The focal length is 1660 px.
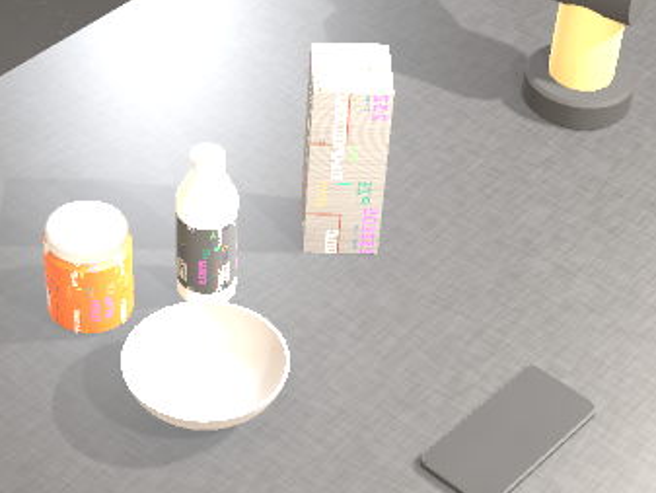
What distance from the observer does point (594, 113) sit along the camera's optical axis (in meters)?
1.713

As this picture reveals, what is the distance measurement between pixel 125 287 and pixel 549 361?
1.248 feet

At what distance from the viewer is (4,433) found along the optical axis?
4.519 ft

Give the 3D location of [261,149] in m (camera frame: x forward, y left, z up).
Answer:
(1.677, 0.066, 0.098)

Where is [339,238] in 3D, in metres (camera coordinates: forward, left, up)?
(1.553, -0.011, 0.007)

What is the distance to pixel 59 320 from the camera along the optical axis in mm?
1463

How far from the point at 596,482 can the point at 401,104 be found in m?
0.528

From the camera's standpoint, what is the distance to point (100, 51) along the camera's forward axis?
70.24 inches

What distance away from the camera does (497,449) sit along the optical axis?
1.384 metres

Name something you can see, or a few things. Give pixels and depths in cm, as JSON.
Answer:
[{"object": "box", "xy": [345, 147], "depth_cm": 148.1}, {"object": "bottle", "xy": [207, 228], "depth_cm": 144.2}, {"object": "jar", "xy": [88, 267], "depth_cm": 141.3}, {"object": "bowl", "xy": [205, 365], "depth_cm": 144.3}]

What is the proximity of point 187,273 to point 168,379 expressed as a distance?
4.17 inches

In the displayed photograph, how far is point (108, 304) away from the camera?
1445 millimetres

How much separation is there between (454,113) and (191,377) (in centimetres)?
46.8

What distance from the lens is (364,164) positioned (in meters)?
1.495

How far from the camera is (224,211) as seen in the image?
143.7cm
